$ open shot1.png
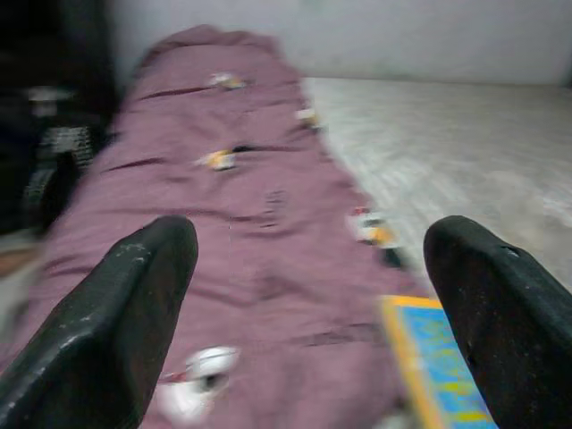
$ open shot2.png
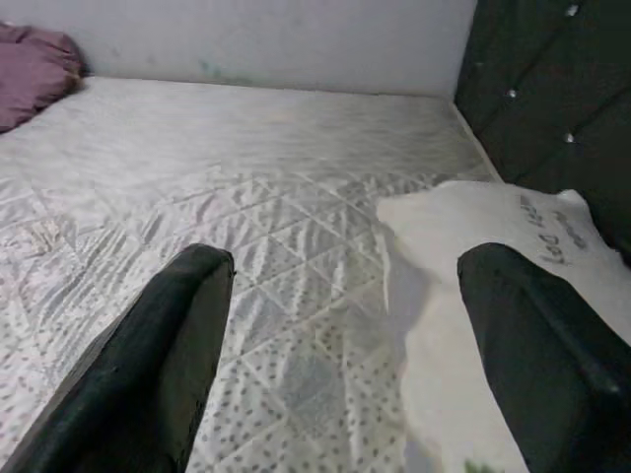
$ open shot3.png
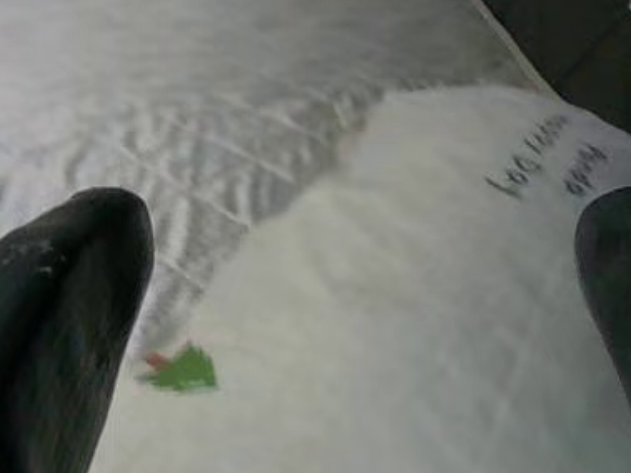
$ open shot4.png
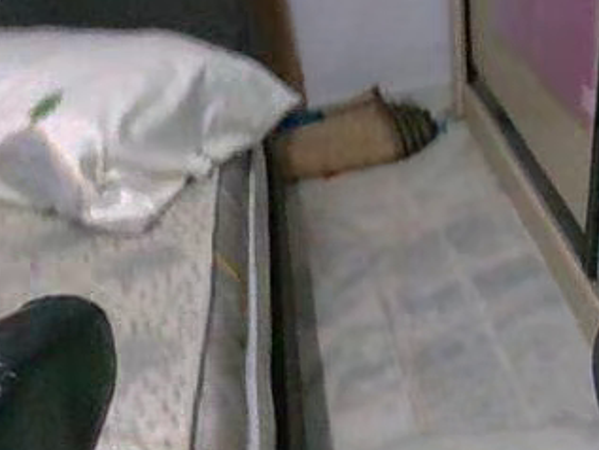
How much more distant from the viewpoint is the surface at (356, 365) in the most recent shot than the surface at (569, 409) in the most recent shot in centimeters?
15.7
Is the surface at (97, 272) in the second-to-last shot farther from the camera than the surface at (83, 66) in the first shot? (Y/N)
N.
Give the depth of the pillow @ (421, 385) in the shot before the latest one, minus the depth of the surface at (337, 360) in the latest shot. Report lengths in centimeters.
-83.8
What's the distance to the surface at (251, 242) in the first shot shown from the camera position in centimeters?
47.5
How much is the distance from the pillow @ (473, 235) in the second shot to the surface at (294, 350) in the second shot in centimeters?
26.4
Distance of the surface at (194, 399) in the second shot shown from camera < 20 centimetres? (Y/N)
Y.
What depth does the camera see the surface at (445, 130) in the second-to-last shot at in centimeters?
55.0
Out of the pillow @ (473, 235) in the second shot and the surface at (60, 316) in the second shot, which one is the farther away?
surface at (60, 316) in the second shot
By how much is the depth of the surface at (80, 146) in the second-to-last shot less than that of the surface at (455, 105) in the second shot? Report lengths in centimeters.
42.2
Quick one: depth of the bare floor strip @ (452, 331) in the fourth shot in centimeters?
120.1
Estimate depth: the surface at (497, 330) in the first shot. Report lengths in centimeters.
7.1
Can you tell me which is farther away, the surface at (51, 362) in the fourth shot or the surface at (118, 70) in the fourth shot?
surface at (118, 70) in the fourth shot
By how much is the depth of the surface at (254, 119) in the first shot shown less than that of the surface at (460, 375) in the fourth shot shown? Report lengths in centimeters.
29.0
